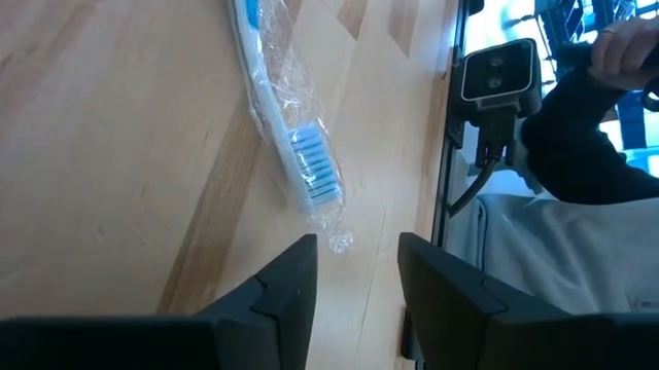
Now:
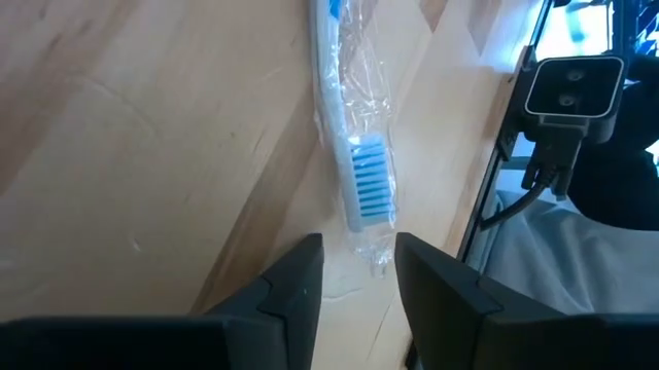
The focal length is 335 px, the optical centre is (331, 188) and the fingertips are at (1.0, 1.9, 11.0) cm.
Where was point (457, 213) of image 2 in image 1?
[421, 201]
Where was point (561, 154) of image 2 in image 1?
[503, 129]
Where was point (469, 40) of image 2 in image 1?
[393, 45]
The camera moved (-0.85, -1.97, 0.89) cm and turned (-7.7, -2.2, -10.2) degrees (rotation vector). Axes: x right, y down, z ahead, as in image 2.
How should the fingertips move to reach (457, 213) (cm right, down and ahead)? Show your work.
Same point in image 1: (421, 201)
Lens distortion: small
Without the rotation = (421, 201) rotated by (7.7, 2.2, 10.2) degrees = (435, 173)
Shift in y = 173 - 213 = -40 px
Pixels from centre = 173 - 188 = -15 px
Depth = (focal length × move down - pixels from centre × move ahead) / shift = (335 × (-1.97) - (-15) × 0.89) / (-40) = (-659.95 - (-13.35)) / (-40) = -646.6 / (-40) = 16.2 cm
Right of the camera = (x - centre x) × depth / focal length = (457 - 331) × 16.2 / 335 = 6.1 cm
Down from the camera = (y - centre y) × depth / focal length = (213 - 188) × 16.2 / 335 = 1.2 cm
Offset = (right, down, depth) - fingertips = (6.1, 1.2, 16.2) - (1.0, 1.9, 11.0) = (5.1, -0.7, 5.2) cm
Between the fingers? no
